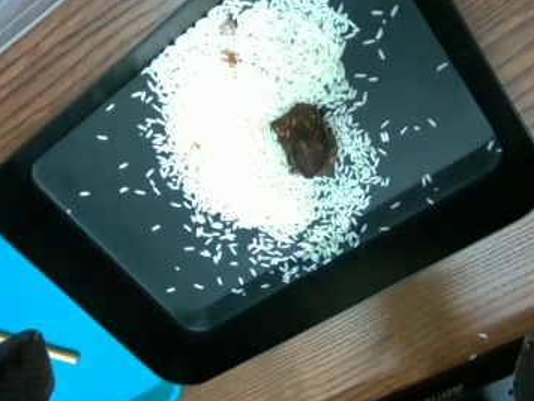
Input: How far in front of the tool tip does the black tray @ x=197, y=331 sit along the tool axis, ignoring sideways offset?
Output: 0.206 metres
Input: Would the gripper have to move left or right to meet the black tray @ x=197, y=331?
Output: left
